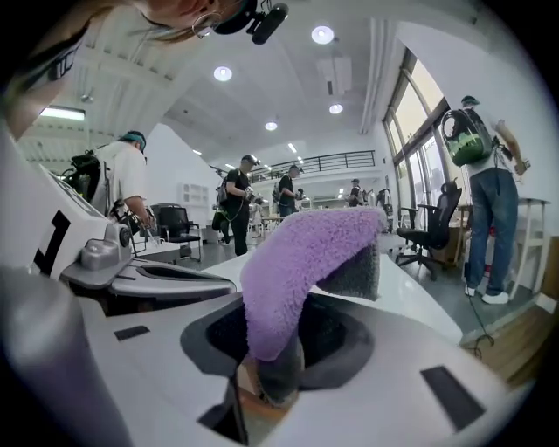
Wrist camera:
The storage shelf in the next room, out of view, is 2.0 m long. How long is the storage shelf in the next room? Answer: The storage shelf is 2.0 m long.
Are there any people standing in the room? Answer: Yes, several people
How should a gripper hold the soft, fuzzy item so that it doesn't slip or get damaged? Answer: Gently but firmly
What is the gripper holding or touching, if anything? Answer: It is holding a fluffy purple and grey cloth-like item.
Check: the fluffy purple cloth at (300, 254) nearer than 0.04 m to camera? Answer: Nope.
